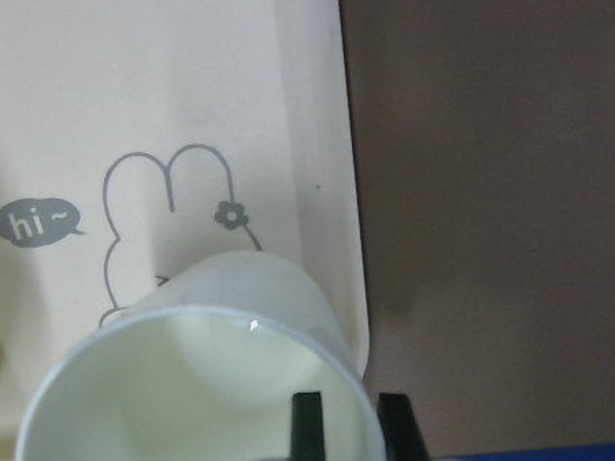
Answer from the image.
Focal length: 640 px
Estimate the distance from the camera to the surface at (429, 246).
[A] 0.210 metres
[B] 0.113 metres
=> [A] 0.210 metres
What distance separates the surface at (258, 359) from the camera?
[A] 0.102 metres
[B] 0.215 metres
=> [B] 0.215 metres
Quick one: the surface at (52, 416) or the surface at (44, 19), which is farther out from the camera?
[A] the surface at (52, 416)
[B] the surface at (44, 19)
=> [B] the surface at (44, 19)
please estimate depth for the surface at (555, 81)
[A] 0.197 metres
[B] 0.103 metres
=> [A] 0.197 metres
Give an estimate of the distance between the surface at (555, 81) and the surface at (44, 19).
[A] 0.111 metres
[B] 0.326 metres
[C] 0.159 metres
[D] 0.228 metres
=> [C] 0.159 metres
